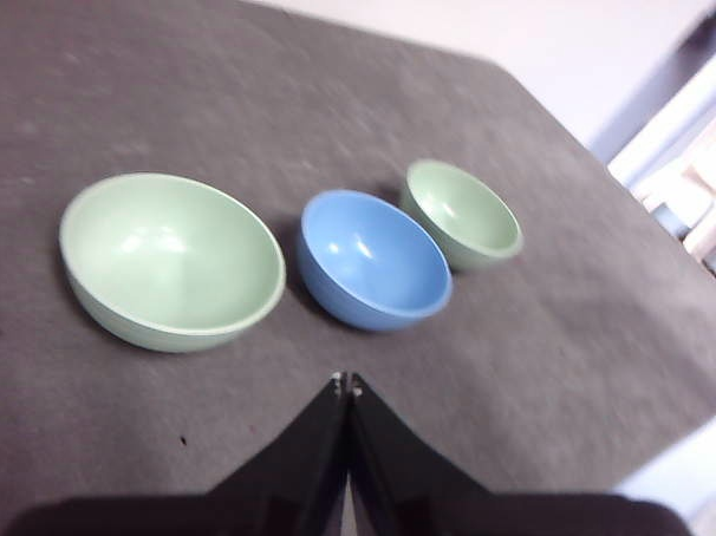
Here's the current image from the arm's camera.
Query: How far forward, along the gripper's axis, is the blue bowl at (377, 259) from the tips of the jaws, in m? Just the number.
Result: 0.362
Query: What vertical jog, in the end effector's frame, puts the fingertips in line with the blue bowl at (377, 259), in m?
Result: down by 0.082
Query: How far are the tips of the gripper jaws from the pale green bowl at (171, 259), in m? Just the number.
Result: 0.302
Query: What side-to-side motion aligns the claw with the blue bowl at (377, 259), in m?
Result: right by 0.029
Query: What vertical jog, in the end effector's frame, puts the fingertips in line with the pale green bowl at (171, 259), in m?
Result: down by 0.051
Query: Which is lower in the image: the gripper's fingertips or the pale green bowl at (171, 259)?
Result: the gripper's fingertips
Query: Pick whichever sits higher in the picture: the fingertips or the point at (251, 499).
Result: the fingertips
